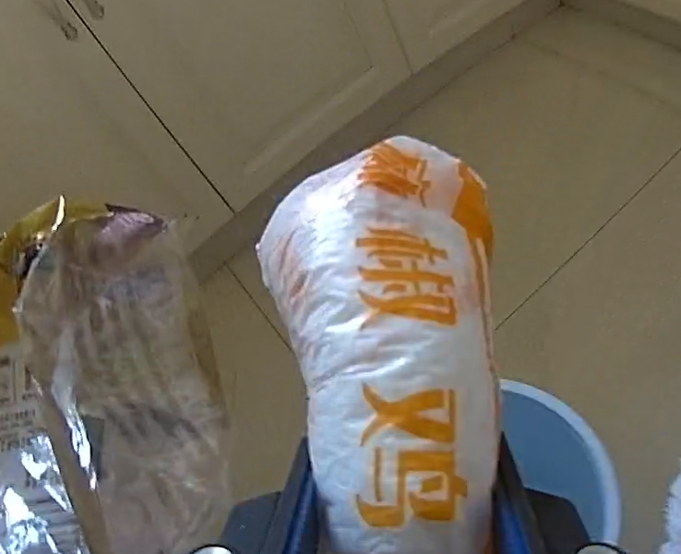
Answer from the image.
### Which one is deeper in the image, the spot at column 419, row 375 or the spot at column 552, row 148? Reply in plain English.
The farther one is the spot at column 552, row 148.

### I'm trying to tell which is farther from the camera, the spot at column 546, row 158 or the spot at column 666, row 402. Reply in plain English.
The spot at column 546, row 158 is further.

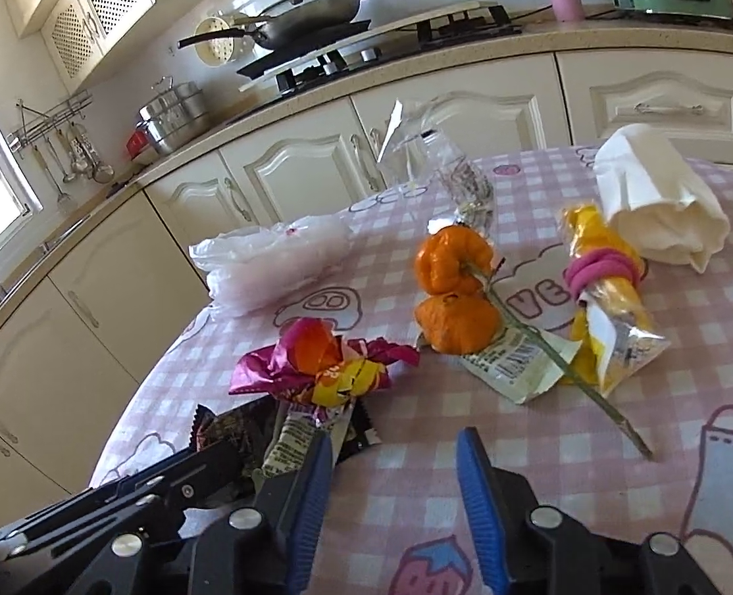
### Which one is deeper in the image, the spot at column 468, row 57 or the spot at column 584, row 20? Reply in plain English.
The farther one is the spot at column 584, row 20.

### I'm trying to tell which is farther from the camera, the spot at column 329, row 167 or the spot at column 687, row 278. Reply in plain English.
The spot at column 329, row 167 is further.

